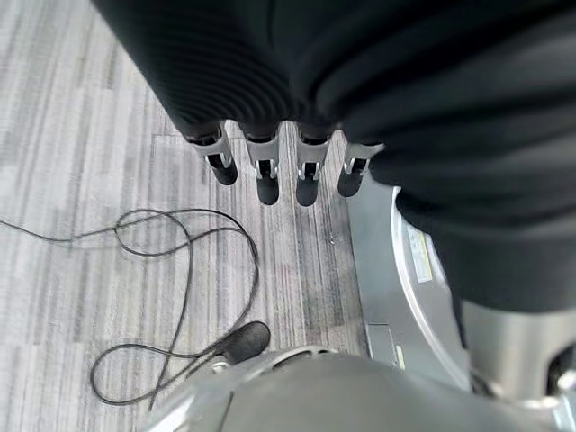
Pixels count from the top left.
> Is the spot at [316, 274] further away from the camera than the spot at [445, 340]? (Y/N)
Y.
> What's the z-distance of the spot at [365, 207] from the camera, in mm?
551
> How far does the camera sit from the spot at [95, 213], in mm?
559
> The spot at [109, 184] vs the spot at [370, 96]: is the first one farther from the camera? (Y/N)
Y.
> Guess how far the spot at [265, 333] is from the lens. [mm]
555
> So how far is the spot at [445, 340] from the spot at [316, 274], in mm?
293
